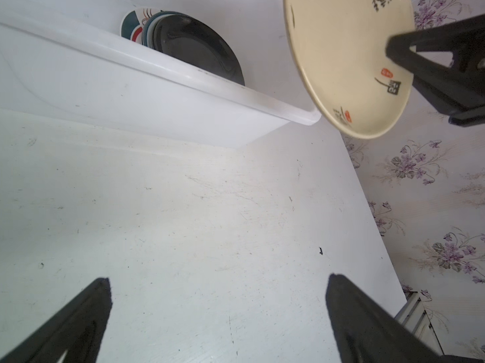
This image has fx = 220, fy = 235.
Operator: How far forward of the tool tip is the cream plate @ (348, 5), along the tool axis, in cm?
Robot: 15.4
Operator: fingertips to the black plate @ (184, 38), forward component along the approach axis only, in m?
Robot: 0.329
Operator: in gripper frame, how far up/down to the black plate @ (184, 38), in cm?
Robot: up: 9.1
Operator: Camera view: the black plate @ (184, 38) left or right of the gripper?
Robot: left
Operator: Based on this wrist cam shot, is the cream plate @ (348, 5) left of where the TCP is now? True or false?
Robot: false
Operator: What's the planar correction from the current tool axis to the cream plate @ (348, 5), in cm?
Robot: right: 10.4, up: 11.2
